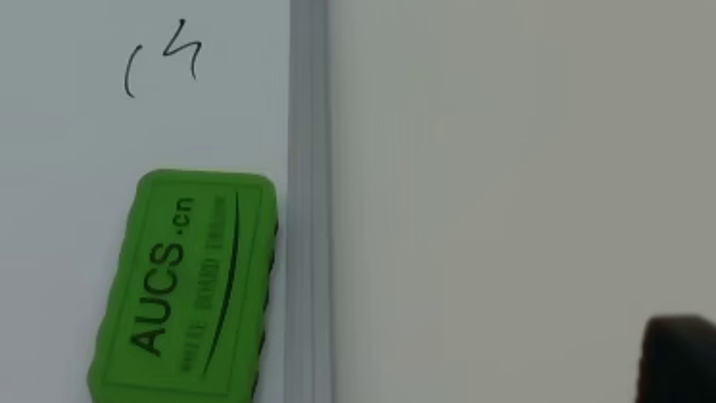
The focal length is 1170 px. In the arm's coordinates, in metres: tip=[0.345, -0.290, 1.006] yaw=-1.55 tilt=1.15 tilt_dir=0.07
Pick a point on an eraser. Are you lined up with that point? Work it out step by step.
Eraser: at (185, 304)
Where the gripper would land if it went straight down: below the picture
Offset right in the picture ≈ -0.026 m
Offset up in the picture ≈ 0.171 m
Picture right, in the arm's axes = (cos(yaw), sin(yaw)) = (cos(-1.55), sin(-1.55)) = (0.021, -1.000)
Picture up, in the arm's axes = (-sin(yaw), cos(yaw)) = (1.000, 0.021)
Move = offset right × picture right + offset up × picture up = -0.026 × (0.021, -1.000) + 0.171 × (1.000, 0.021) = (0.170, 0.030) m
Target = tip + move = (0.345, -0.290) + (0.170, 0.030) = (0.515, -0.260) m
Length of the move = √(0.170² + 0.030²) = 0.173 m
Lined up (within 0.02 m)? 0.173 ≥ 0.02, so no
